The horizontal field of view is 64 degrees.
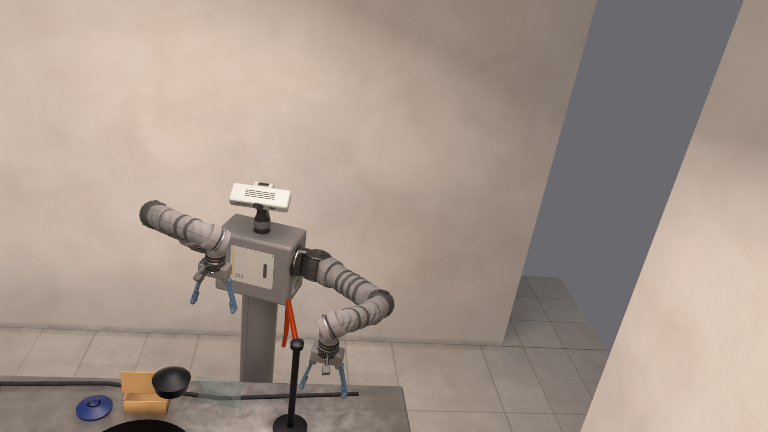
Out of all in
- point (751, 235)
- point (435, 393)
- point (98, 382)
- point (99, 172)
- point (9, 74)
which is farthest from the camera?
point (435, 393)

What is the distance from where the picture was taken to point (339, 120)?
323.8cm

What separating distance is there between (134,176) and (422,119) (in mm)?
1568

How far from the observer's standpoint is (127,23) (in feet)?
9.542

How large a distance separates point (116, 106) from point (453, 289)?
7.145 feet

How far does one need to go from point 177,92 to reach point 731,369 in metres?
2.654

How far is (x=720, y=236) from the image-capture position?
186.9cm

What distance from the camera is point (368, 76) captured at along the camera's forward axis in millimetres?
3145

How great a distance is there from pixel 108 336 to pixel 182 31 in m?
1.883

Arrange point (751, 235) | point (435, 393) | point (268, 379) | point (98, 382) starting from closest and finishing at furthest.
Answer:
point (751, 235)
point (98, 382)
point (268, 379)
point (435, 393)

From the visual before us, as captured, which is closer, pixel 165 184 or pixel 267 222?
pixel 267 222

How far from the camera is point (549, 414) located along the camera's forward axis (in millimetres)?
3562

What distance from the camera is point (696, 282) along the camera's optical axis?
196.4 centimetres

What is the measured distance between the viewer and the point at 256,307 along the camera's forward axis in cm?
250.4

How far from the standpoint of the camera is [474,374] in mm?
3788

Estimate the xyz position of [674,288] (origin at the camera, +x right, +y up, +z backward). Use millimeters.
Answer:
(984, -245, -2073)

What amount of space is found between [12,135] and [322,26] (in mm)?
1665

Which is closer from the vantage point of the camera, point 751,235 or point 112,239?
point 751,235

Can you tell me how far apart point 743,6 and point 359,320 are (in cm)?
150.3

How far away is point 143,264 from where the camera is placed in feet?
11.536

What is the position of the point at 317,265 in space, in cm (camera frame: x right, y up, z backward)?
(-25.3, -18.8, -233.0)

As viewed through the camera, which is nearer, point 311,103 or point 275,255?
point 275,255

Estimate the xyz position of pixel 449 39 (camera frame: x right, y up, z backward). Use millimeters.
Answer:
(332, 894, -3100)
